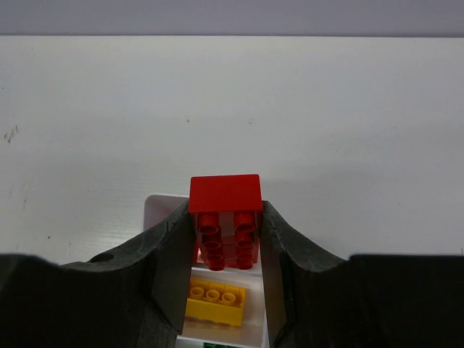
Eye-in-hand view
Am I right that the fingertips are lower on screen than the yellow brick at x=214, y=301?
No.

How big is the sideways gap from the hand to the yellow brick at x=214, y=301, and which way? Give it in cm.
Roughly 1.6 cm to the left for the yellow brick at x=214, y=301.

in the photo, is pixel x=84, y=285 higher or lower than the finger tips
In the photo, pixel x=84, y=285 appears lower than the finger tips.

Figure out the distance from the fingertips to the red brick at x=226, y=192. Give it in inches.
Around 1.0 in to the red brick at x=226, y=192.

